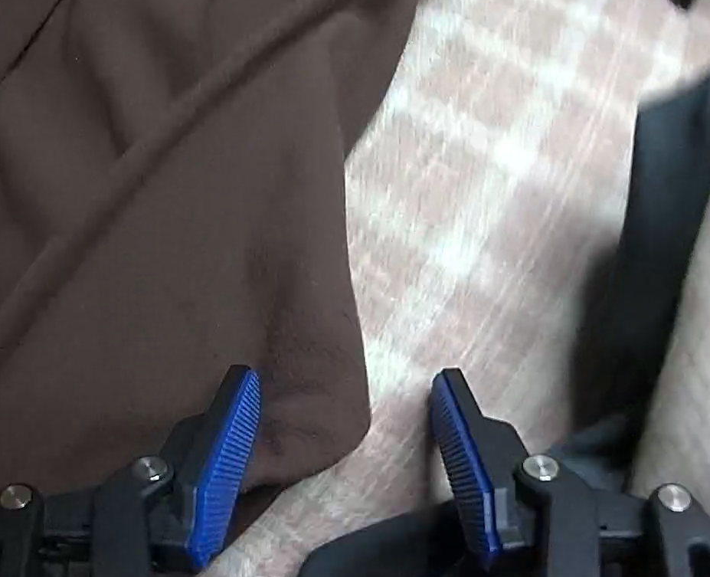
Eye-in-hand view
Depth-wise, which is further back, pixel <566, 234> or pixel <335, 423>?
Answer:
pixel <566, 234>
What depth does the camera see pixel <299, 257> at, in centimetres? Number only.
Answer:
13.5
Pixel <376, 448> or pixel <407, 122>: which one is farther away from the camera?
Answer:
pixel <407, 122>
Determine whether pixel <81, 23> is positioned farther from the camera than pixel <210, 315>. Reply YES or NO.
Answer:
YES
Measure how far pixel <210, 315> and pixel <335, 423> are from each other. (in centimetres) Number only.
Answer:
5.1
